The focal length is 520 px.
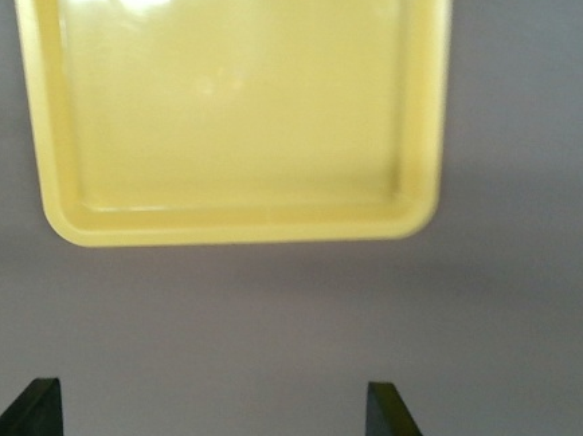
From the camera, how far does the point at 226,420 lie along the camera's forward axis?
1.734 feet

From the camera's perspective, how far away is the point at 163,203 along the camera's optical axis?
0.461m

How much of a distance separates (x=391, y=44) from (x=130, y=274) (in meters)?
0.309

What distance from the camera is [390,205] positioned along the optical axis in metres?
0.477

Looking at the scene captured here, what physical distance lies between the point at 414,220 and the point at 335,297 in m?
0.105

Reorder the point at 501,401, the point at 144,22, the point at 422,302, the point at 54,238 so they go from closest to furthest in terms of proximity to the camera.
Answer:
the point at 144,22, the point at 54,238, the point at 422,302, the point at 501,401

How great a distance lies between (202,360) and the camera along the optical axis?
0.507m

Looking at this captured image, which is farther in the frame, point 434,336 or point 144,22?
point 434,336

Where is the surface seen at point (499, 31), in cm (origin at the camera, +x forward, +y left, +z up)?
(44.6, -17.4, 15.8)

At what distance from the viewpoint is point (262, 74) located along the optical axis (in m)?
0.437

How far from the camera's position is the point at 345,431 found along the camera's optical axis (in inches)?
21.41

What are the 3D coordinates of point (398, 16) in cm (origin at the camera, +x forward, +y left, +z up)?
(43.4, -8.8, 16.8)

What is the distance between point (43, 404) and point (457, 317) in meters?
0.448

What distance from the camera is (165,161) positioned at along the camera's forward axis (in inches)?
17.73

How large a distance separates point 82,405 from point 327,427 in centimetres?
24.8

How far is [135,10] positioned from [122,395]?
0.364m

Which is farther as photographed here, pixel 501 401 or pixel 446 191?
pixel 501 401

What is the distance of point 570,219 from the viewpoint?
500mm

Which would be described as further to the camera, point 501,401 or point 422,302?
point 501,401

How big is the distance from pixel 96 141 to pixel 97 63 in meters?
0.066

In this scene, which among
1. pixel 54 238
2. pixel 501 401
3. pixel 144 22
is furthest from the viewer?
pixel 501 401

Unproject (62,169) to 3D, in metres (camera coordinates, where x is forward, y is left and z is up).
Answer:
(0.426, 0.194, 0.041)

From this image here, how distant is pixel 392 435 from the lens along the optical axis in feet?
0.404
